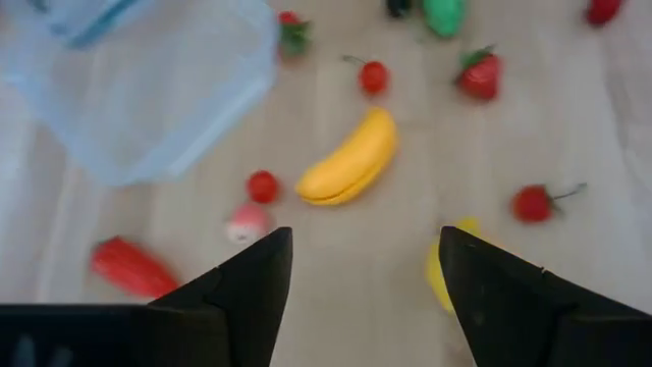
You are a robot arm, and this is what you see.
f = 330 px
Query: In the camera image, which way does the gripper travel when it goes straight from the banana at pixel [349, 160] over to the red pepper at pixel [131, 267]: left or right?
Result: Left
Query: If a sheet slid horizontally across the camera's lens and covered the banana at pixel [349, 160] before the red pepper at pixel [131, 267], which side did it come in from, left or right?
Result: Right
Query: If you crop this photo a little at a time from the bottom edge, which of the banana at pixel [349, 160] or the red pepper at pixel [131, 267] gets cut off first?
Result: The red pepper
